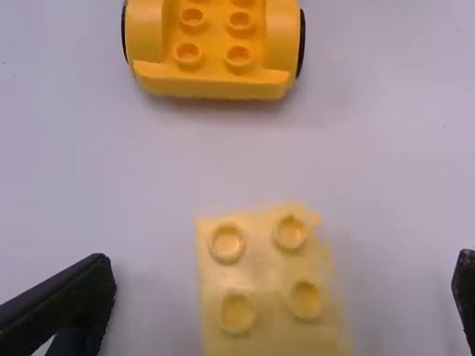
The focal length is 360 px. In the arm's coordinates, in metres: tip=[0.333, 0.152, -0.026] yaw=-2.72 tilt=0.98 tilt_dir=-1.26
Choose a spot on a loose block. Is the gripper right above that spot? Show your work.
Loose block: pixel (272, 284)
Where the gripper would land: (282, 272)
Gap right in the picture: about -0.003 m
Gap up in the picture: about -0.003 m
Picture right, in the arm's axes = (cos(yaw), sin(yaw)) = (cos(-2.72), sin(-2.72)) = (-0.912, -0.409)
Picture up, in the arm's axes = (-sin(yaw), cos(yaw)) = (0.409, -0.912)
Move = gap right * picture right + gap up * picture up = -0.003 * (-0.912, -0.409) + (-0.003) * (0.409, -0.912) = (0.002, 0.004) m
New position = tip + move = (0.333, 0.152) + (0.002, 0.004) = (0.335, 0.156) m
Length of the move = sqrt(0.002^2 + 0.004^2) = 0.004 m
Lined up (within 0.02 m)? 0.004 < 0.02, so yes
